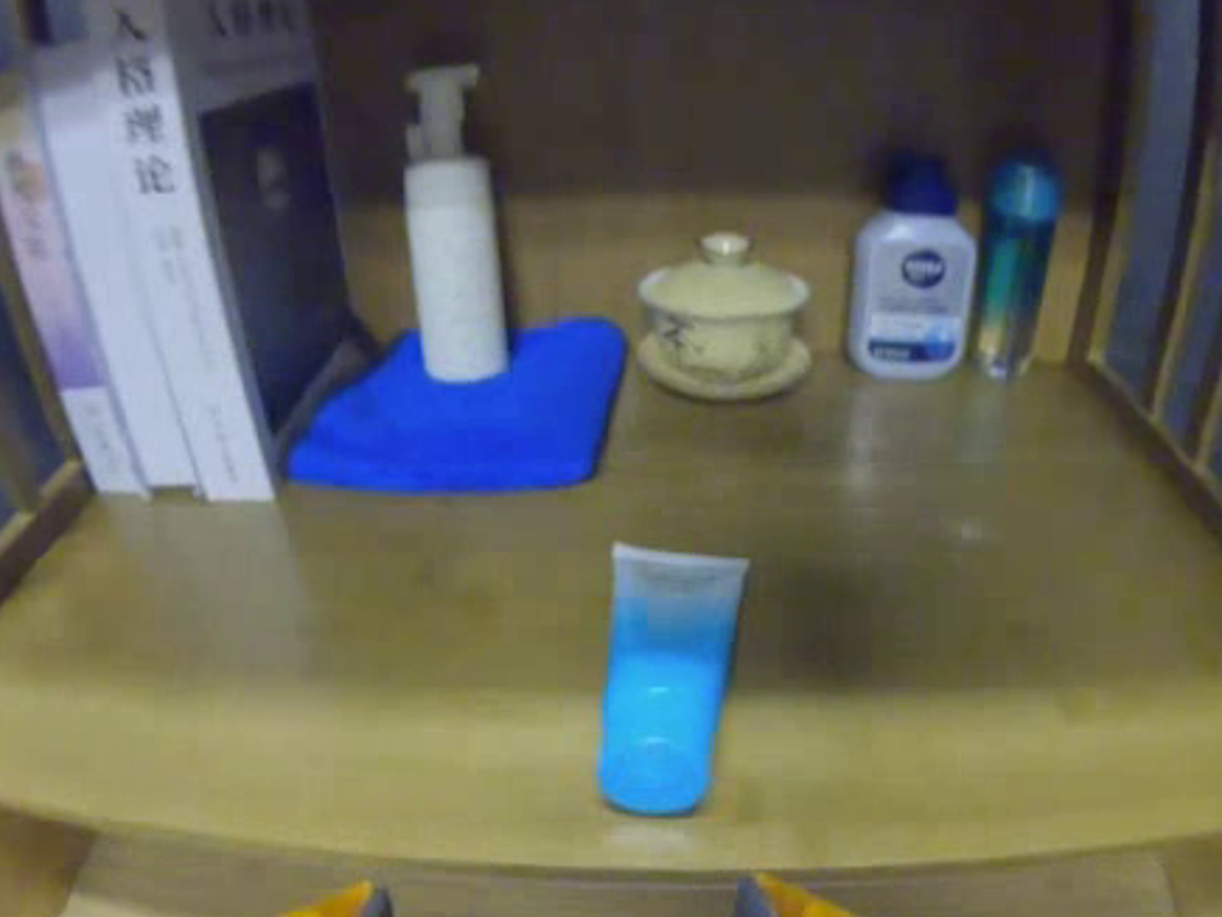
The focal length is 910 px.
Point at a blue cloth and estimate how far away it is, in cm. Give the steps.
Position in the image: (413, 436)
Opposite edges: (311, 420), (613, 400)
Size in pixels = √((613 − 311)² + (420 − 400)²) = 303 px
True size ≈ 14.0 cm
Distance from the camera = focal length × true size ÷ size in pixels = 910 × 14.0 ÷ 303 = 42.0 cm
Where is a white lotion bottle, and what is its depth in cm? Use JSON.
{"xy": [452, 189], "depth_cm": 39.7}
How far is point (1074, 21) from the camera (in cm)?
33.9
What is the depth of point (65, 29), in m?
0.315
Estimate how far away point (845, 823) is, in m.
0.223
